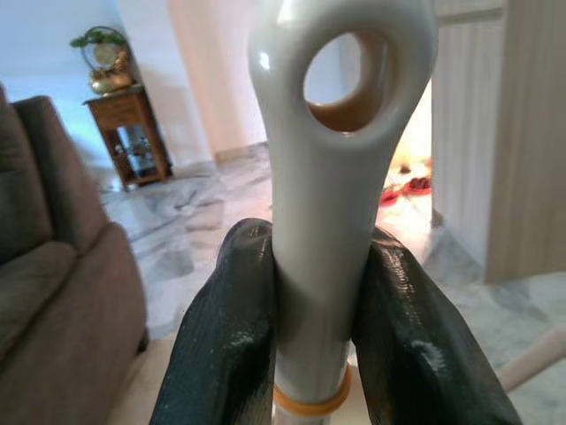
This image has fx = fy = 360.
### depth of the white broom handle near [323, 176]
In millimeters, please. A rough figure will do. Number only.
61

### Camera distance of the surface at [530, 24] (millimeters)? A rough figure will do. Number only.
822

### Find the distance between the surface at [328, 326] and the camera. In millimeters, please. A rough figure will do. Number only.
79

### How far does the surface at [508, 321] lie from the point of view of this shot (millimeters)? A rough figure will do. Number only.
1009

